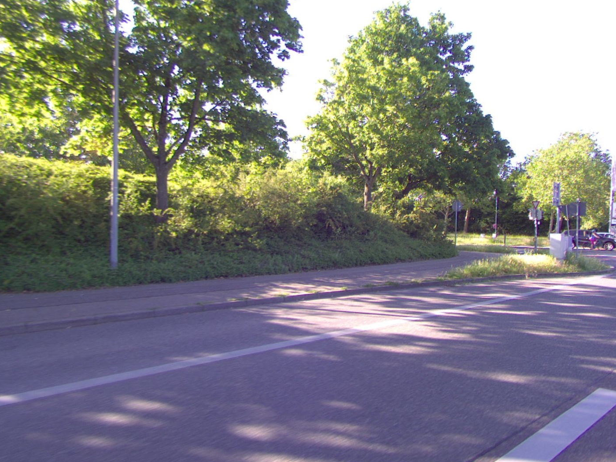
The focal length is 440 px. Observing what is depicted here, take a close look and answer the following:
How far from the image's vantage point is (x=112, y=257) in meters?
10.7

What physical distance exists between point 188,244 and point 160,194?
231 cm

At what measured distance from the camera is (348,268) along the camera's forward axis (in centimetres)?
1529

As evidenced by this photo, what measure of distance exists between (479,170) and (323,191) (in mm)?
15372

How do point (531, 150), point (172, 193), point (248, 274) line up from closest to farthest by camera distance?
point (248, 274) → point (172, 193) → point (531, 150)

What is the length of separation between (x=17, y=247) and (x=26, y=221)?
31.9 inches

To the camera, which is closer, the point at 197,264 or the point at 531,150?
the point at 197,264

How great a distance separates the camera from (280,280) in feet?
38.9

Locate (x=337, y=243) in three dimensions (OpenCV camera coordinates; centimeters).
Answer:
(110, 45, 1666)

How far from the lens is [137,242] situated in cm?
1149

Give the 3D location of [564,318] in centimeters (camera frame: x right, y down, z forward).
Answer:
(470, 153, 806)

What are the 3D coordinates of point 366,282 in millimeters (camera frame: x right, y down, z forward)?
(1588, 1369, 11959)

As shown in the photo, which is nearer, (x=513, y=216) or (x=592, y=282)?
(x=592, y=282)

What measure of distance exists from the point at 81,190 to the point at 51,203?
3260mm

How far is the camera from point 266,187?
56.8ft

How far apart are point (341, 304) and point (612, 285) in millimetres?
9055

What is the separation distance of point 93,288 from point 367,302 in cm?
625

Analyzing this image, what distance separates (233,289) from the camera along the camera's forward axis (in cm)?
1038

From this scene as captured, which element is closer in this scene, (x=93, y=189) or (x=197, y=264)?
(x=197, y=264)

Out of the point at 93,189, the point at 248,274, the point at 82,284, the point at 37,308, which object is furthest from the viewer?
the point at 93,189

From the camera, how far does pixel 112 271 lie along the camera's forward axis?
1060 cm

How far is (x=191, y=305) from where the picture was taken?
849cm

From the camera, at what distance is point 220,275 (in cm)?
1234
